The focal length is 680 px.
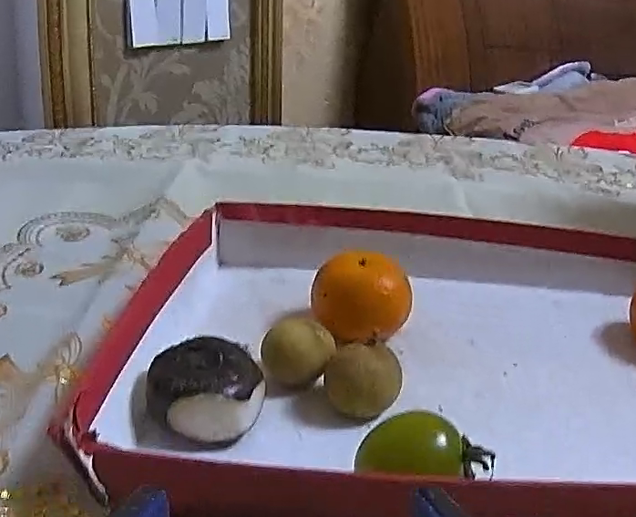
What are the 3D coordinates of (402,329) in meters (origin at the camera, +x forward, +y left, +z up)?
(0.307, -0.038, -0.032)

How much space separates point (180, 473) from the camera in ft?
0.581

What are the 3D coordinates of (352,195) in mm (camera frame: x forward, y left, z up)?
(476, -24, 44)

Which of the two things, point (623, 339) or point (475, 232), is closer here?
point (623, 339)

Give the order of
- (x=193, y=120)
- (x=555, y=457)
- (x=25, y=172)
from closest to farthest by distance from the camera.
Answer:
(x=555, y=457) < (x=25, y=172) < (x=193, y=120)

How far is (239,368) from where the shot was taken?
23.1 centimetres

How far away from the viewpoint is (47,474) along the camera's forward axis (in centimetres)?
20.5

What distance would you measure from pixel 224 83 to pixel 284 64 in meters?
0.162

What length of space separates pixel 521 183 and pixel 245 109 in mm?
654

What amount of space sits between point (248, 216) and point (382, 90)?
971mm

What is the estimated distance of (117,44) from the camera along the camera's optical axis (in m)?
0.899

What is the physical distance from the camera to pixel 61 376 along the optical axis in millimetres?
250

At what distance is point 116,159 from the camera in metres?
0.550

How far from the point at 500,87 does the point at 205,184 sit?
1.072 meters

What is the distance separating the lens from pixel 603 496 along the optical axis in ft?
0.564

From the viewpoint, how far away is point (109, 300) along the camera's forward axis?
0.309m

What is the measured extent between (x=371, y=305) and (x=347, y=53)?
3.494ft

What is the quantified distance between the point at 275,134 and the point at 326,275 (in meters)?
0.367

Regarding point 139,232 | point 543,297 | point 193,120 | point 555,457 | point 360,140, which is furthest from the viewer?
point 193,120

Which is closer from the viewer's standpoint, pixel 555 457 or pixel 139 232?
pixel 555 457

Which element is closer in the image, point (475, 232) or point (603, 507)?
point (603, 507)

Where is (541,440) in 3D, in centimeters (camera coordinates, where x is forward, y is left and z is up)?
(23.7, -8.3, -6.6)

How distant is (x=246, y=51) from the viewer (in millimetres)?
1060
